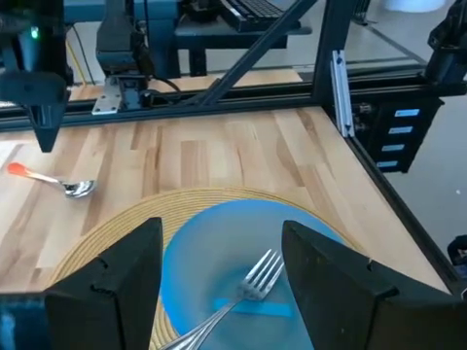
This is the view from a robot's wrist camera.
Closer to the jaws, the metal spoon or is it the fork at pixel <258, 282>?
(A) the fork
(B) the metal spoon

(A)

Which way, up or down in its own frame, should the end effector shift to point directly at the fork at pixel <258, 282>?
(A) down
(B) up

(A)

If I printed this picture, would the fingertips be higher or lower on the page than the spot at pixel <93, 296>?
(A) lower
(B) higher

(B)

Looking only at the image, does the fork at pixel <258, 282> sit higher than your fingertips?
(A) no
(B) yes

(A)

